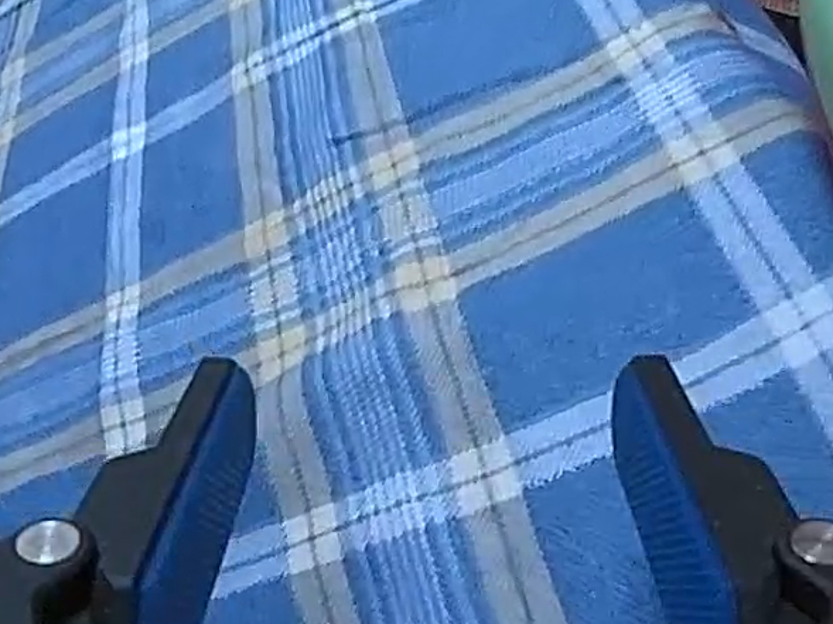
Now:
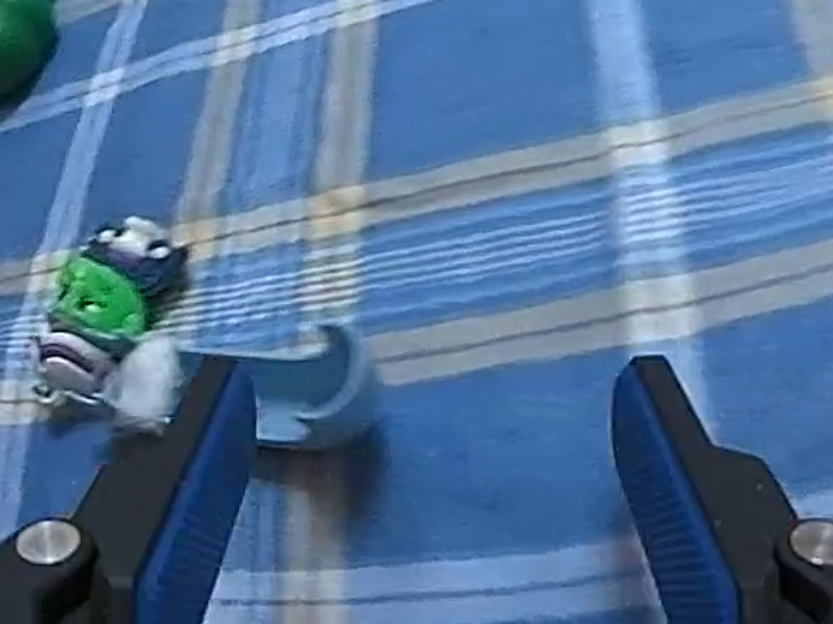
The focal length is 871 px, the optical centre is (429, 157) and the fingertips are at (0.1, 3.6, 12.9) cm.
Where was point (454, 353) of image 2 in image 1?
[16, 472]
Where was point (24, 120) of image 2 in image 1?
out of view
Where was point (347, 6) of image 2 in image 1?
out of view
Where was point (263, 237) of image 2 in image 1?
out of view
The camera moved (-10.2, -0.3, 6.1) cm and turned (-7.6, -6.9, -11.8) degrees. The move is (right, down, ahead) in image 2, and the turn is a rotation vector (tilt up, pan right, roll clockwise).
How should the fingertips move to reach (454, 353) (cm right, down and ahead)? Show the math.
In image 1: (16, 472)
Lens distortion: too large to triangulate
Depth: about 16.2 cm
Right of the camera = (x - centre x) * depth / focal length = (454 - 429) * 16.2 / 871 = 0.5 cm
Down from the camera = (y - centre y) * depth / focal length = (353 - 157) * 16.2 / 871 = 3.6 cm
From the fingertips = (right, down, depth) - fingertips = (0.5, 3.6, 16.2) - (0.1, 3.6, 12.9) = (0.4, 0.0, 3.3) cm
Is that point where the fingertips would close? no
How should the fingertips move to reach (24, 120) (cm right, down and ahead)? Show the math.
In image 1: out of view, so can't triangulate
Depth: about 26.2 cm
Right of the camera: about -13.2 cm
Down from the camera: about -1.2 cm
From the fingertips = (right, down, depth) - fingertips = (-13.2, -1.2, 26.2) - (0.1, 3.6, 12.9) = (-13.3, -4.8, 13.3) cm
Is that point where the fingertips would close? no
